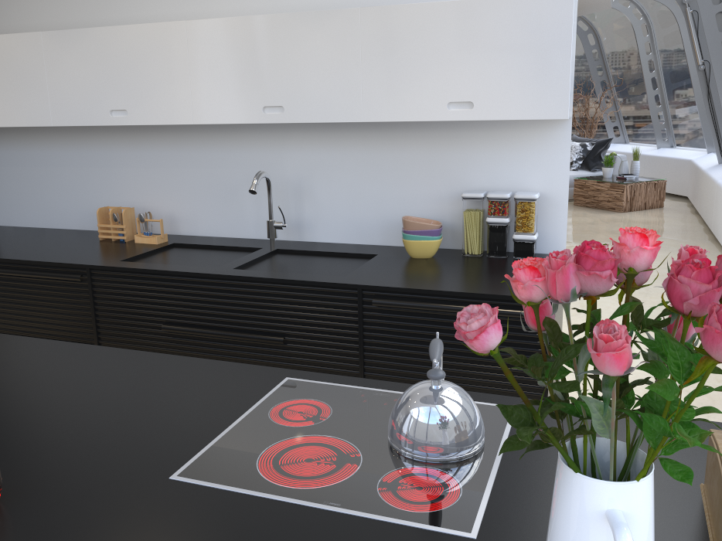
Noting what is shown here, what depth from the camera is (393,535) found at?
123cm

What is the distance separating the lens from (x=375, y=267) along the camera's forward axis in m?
3.22

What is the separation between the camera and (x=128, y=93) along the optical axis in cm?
364

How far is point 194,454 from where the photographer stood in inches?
60.0

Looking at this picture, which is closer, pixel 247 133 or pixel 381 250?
pixel 381 250

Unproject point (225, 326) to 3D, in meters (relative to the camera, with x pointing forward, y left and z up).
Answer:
(3.21, 0.64, -0.26)

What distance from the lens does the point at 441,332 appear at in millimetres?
2852

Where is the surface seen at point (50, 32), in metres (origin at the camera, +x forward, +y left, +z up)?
(3.72, 1.70, 1.30)

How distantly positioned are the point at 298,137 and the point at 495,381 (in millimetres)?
1740

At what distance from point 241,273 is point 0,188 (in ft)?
7.88

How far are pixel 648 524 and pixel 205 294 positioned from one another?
8.45 feet

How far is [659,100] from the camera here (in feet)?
38.1

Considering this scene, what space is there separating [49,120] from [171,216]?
864 mm

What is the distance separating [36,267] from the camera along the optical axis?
3520 mm

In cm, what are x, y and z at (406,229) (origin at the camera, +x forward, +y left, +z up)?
(333, -22, 20)

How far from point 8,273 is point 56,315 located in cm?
34

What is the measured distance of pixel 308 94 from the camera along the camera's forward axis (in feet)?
10.8

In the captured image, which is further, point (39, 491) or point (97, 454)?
point (97, 454)

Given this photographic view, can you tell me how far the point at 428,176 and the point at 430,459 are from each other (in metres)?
2.26

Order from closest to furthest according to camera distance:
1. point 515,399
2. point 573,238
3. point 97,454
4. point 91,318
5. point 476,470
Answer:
point 476,470 < point 97,454 < point 515,399 < point 91,318 < point 573,238

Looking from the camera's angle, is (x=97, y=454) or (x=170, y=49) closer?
(x=97, y=454)

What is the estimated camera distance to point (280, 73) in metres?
3.32

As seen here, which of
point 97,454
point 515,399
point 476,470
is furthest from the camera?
point 515,399
